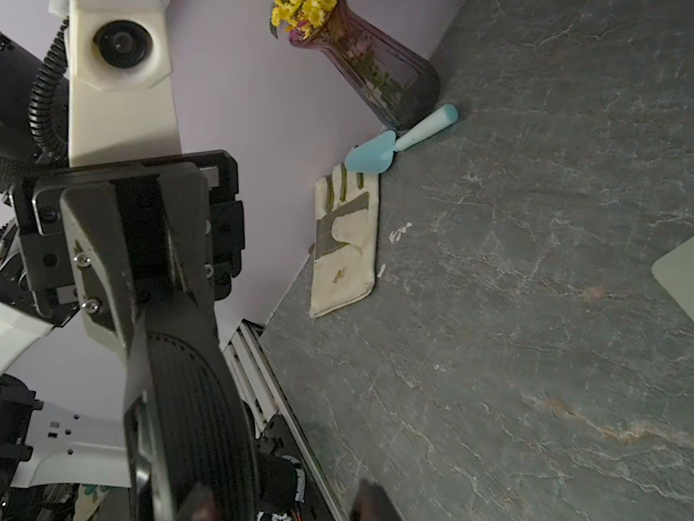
<question>Can you tell how far the point at (684,260) is from the camera? In centimeters, please.</question>
<answer>43.2 centimeters</answer>
<question>Need depth of the point at (495,110) from the camera. In centimeters, please.</question>
<answer>63.2 centimeters</answer>
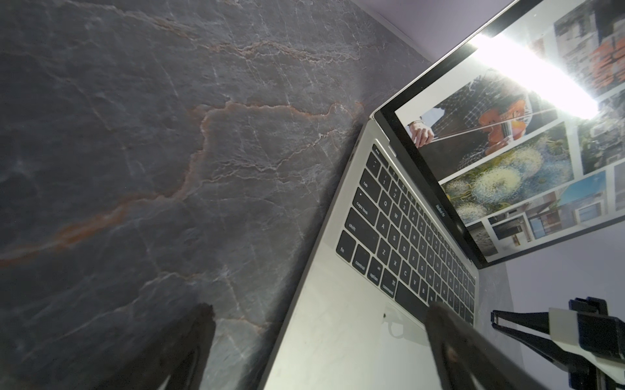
<question>Can you tell how far the point at (367,170) is from the camera? In centimeters, please.</question>
<answer>18.9 centimeters</answer>
<question>Need depth of the point at (58,96) from the camera. In centimeters, please.</question>
<answer>8.3 centimeters</answer>
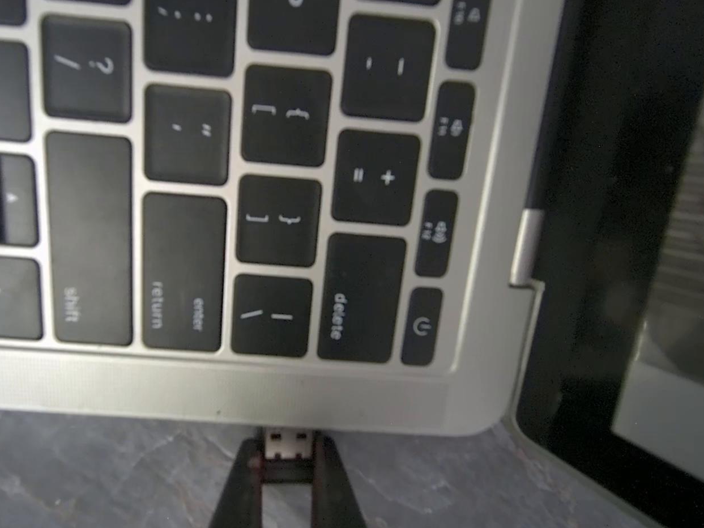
<question>Can you tell how far the point at (405,418) is from the camera? In centimeters, please.</question>
<answer>9.2 centimeters</answer>
<question>Need depth of the point at (225,501) from the camera. In centimeters, please.</question>
<answer>7.5 centimeters</answer>
